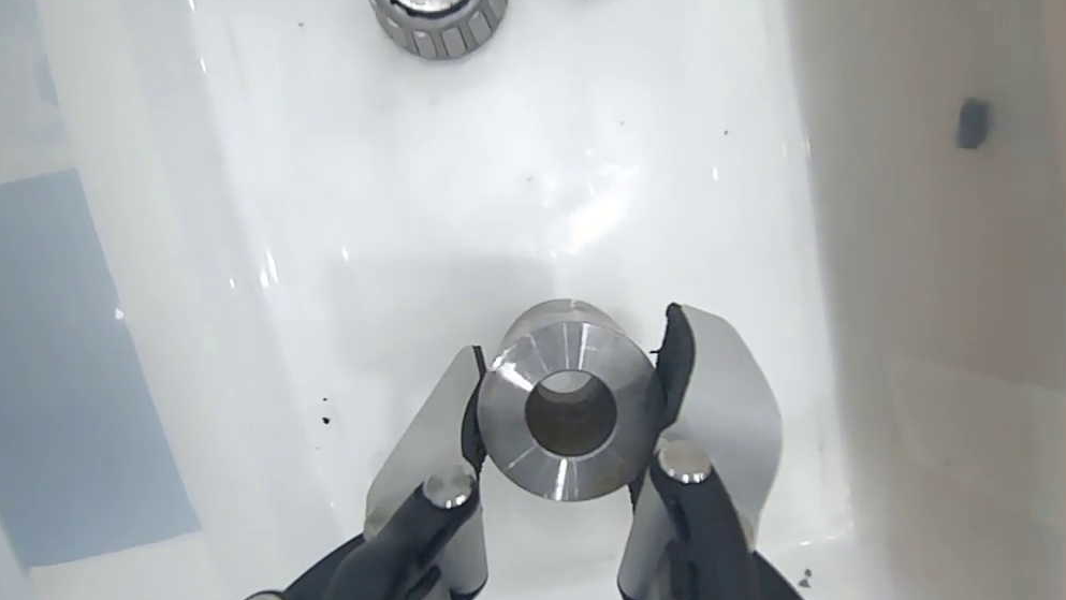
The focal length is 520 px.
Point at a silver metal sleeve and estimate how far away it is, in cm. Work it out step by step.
Position in the image: (567, 433)
Endpoints: (528, 491), (613, 321)
Size in the image = √((613 − 528)² + (491 − 321)²) = 190 px
Real size ≈ 4.0 cm
Depth = focal length × real size / size in the image = 520 × 4.0 / 190 = 10.9 cm
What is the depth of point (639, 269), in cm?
15.3
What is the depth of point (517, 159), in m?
0.148
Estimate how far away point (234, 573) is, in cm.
17.1
